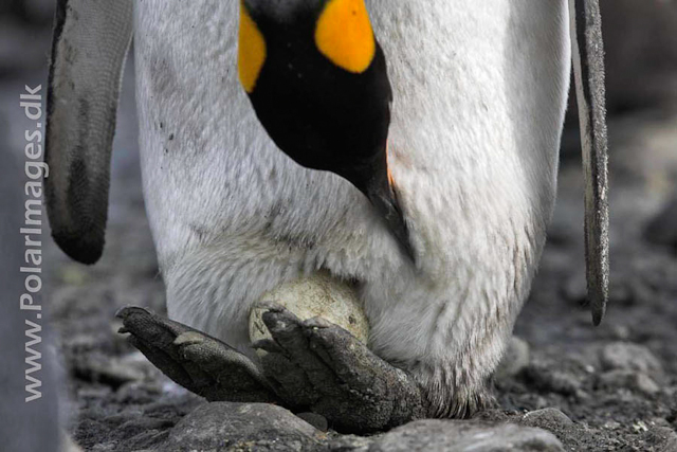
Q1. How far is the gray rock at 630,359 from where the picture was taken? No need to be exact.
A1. 1.4 metres

